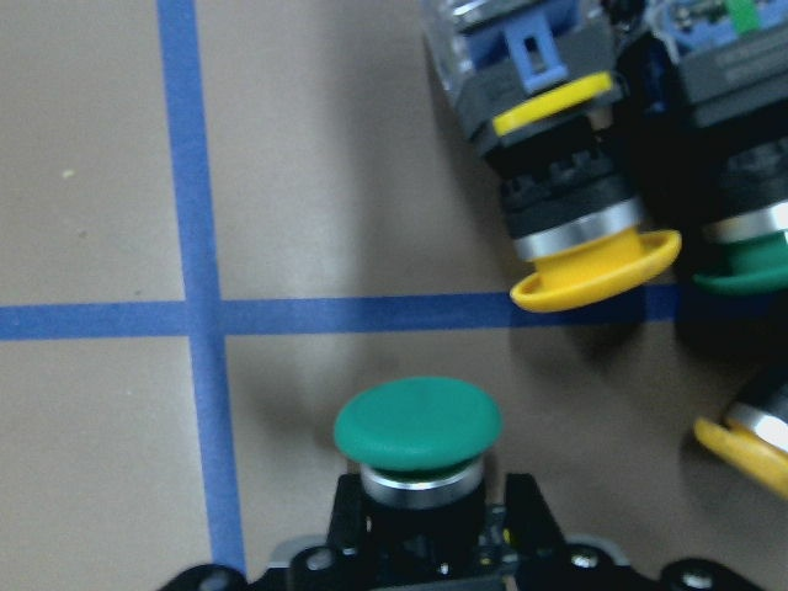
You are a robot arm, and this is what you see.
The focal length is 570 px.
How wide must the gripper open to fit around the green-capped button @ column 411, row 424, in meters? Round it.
0.04 meters
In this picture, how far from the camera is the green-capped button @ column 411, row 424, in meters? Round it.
0.14 meters
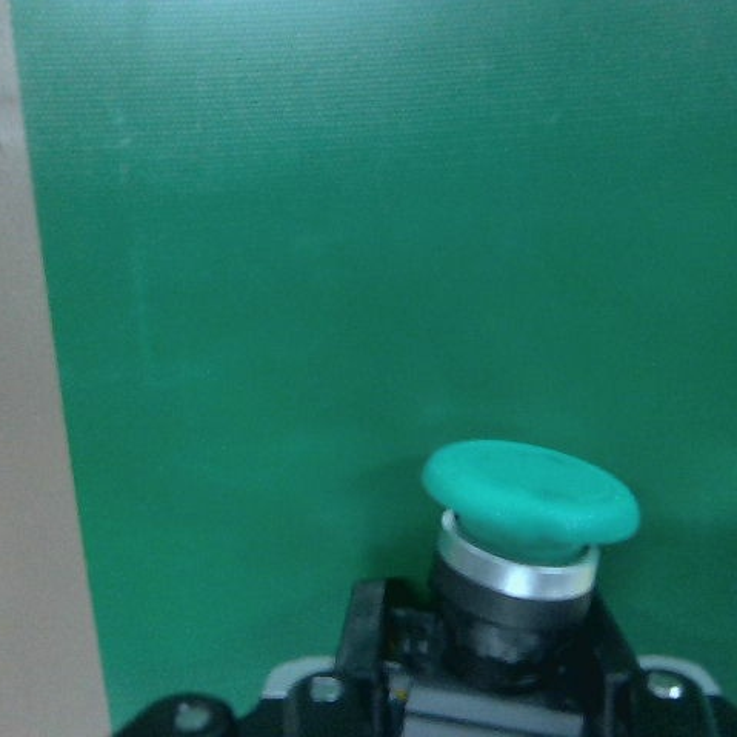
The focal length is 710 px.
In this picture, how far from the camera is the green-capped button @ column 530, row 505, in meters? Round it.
0.13 meters
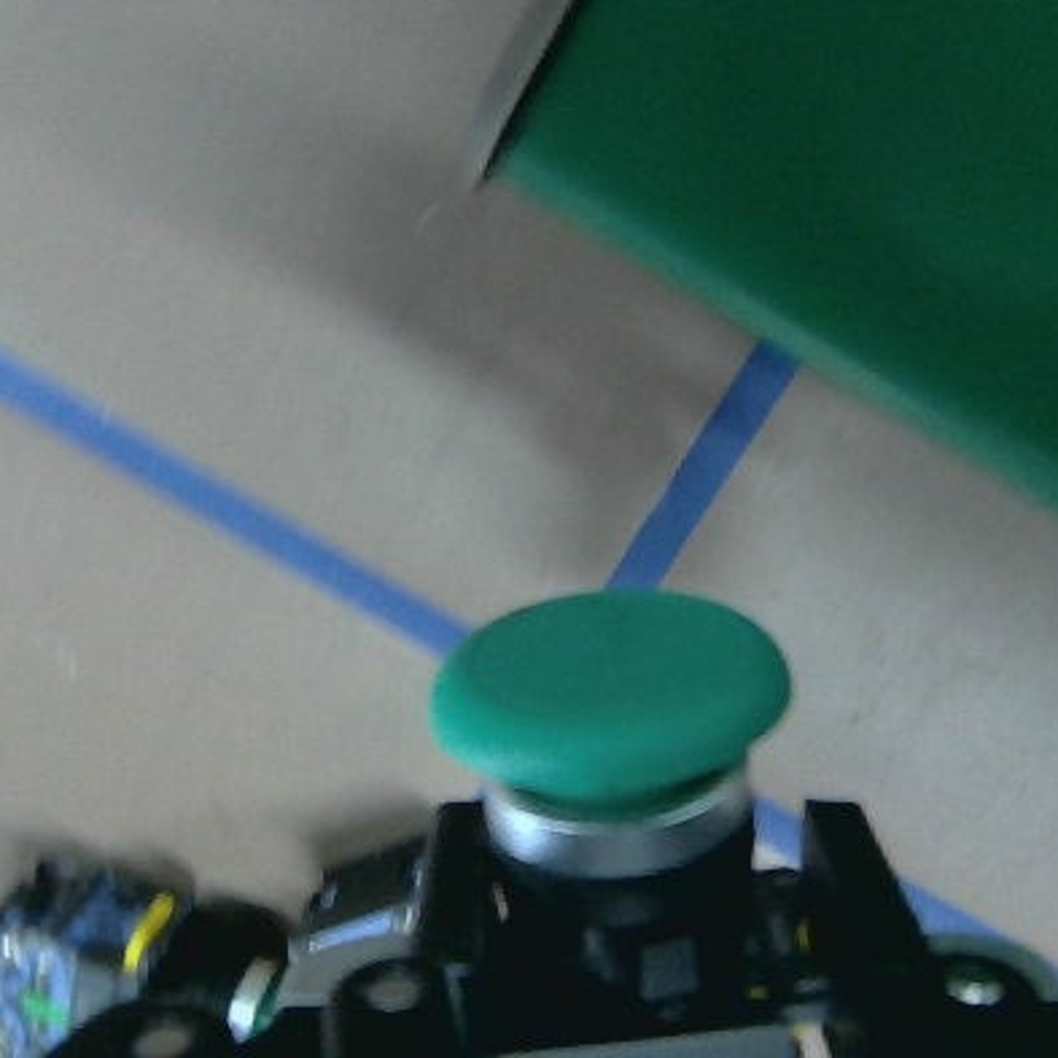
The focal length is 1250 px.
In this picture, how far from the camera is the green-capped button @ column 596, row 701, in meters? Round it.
0.14 meters
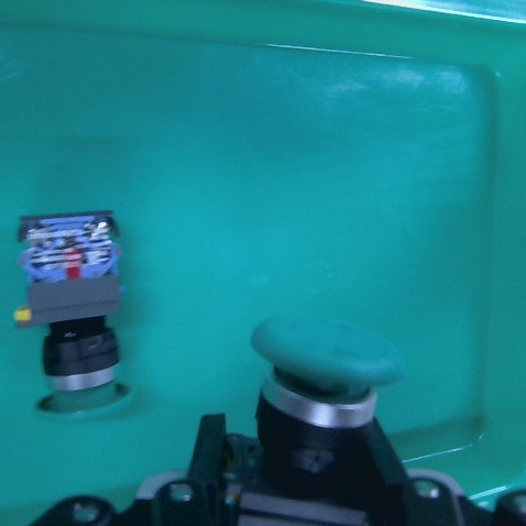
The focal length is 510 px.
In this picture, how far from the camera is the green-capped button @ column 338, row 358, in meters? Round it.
0.13 meters
